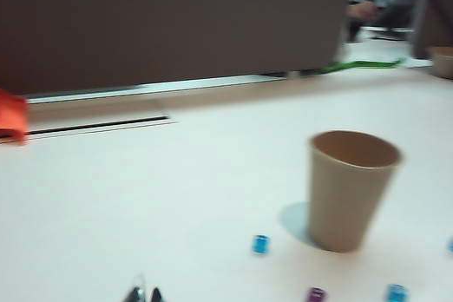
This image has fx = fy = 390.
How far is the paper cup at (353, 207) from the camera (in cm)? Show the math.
Physical size ≈ 10.8 cm
Opposite edges: (353, 250), (355, 131)
Size in pixels = √((355 - 353)² + (250 - 131)²) = 119 px
Depth = focal length × physical size / size in pixels = 390 × 10.8 / 119 = 35.4 cm
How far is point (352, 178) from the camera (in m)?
0.314
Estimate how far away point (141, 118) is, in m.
0.642
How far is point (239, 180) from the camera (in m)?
0.470
